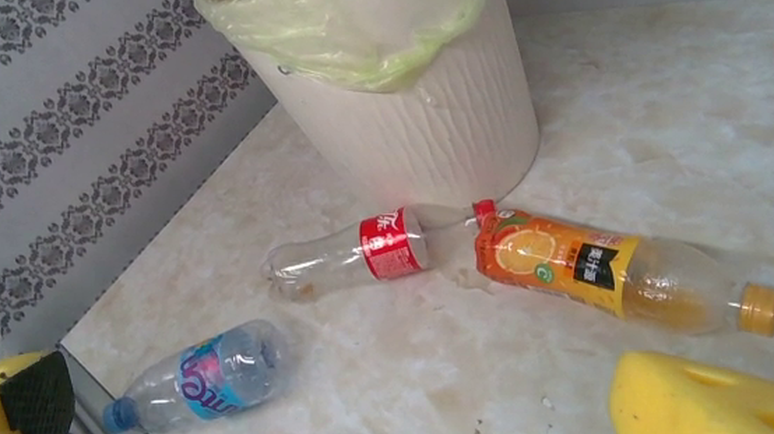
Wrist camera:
- Gust hitting the orange juice bottle at 664,283 on its outward-facing side: would it move right or left in the photo?
- Left.
- For someone looking through this camera's viewfinder, is the orange cap at 760,302 on their left or right?
- Right.
- In the camera image, which one lacks the other on its left side: the orange cap at 760,302 or the orange-label bottle at 524,250?
- The orange-label bottle.
- Which side of the red-and-white bottle at 412,239 do I put my fingers on to slide it farther from the gripper, right or left, in the camera view?
- Left.
- If you cut out the red-and-white bottle at 412,239 and the orange juice bottle at 664,283 and pasted them in a row keeping their left-to-right order, which would be leftmost, the orange juice bottle at 664,283 or the red-and-white bottle at 412,239?
- The red-and-white bottle.
- After exchanging the two side halves of this picture, would the right half contain the orange-label bottle at 524,250?
- No.
